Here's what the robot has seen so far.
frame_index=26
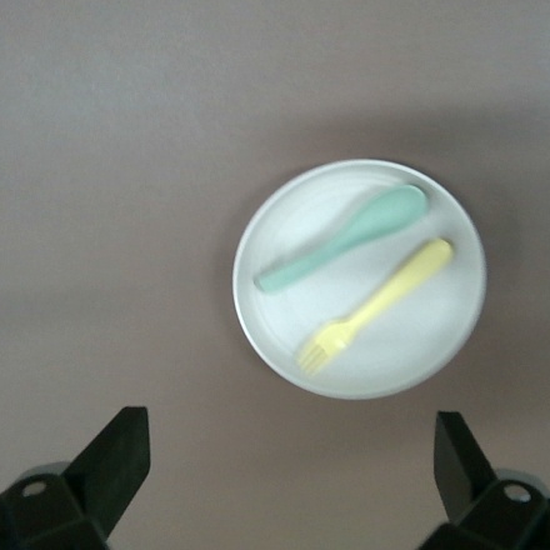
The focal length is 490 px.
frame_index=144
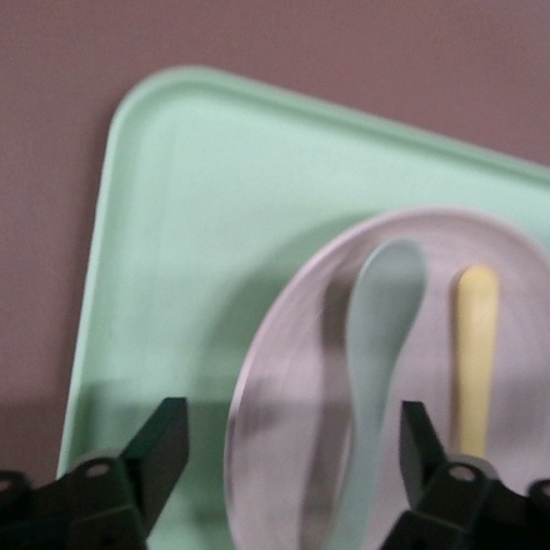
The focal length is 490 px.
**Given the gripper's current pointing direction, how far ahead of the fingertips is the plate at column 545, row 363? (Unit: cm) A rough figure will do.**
About 9 centimeters

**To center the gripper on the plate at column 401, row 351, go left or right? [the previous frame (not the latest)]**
Right

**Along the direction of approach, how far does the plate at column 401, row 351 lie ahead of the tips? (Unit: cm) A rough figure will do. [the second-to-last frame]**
About 25 centimeters

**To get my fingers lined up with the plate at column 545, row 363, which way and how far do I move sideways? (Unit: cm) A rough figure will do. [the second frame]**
Right by 13 centimeters

